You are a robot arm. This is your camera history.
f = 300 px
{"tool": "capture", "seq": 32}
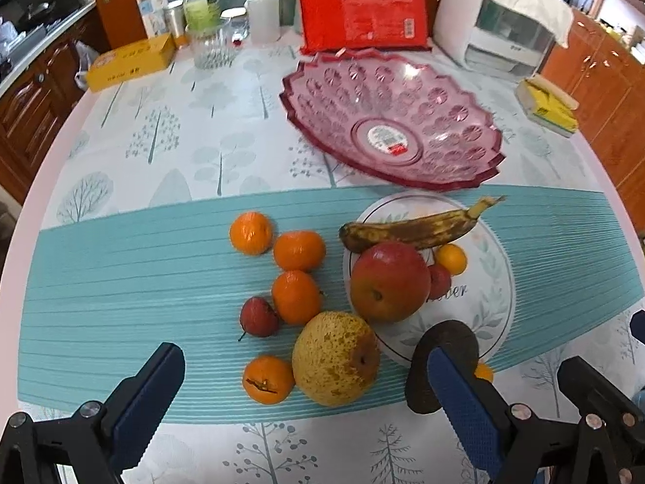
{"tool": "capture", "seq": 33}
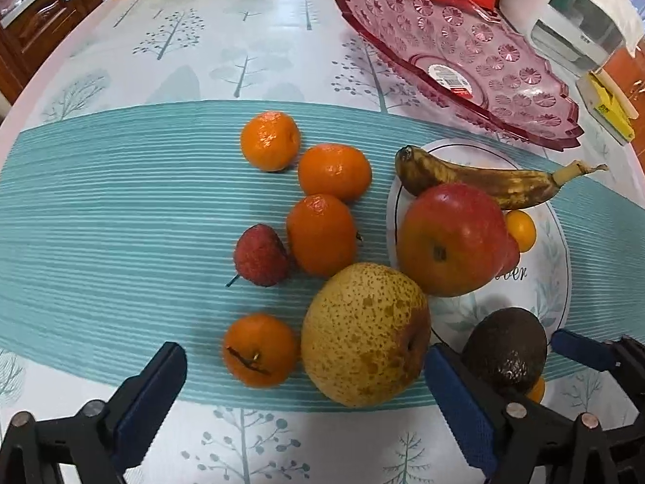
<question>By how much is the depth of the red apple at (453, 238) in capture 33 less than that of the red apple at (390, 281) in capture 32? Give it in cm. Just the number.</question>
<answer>8.0</answer>
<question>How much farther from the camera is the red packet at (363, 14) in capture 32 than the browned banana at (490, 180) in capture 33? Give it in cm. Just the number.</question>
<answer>22.4</answer>
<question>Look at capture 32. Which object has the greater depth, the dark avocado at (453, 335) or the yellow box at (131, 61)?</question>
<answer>yellow box</answer>
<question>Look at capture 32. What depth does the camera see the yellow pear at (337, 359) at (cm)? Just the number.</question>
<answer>19.4</answer>
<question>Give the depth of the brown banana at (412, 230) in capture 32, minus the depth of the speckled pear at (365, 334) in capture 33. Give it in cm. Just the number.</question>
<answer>14.9</answer>
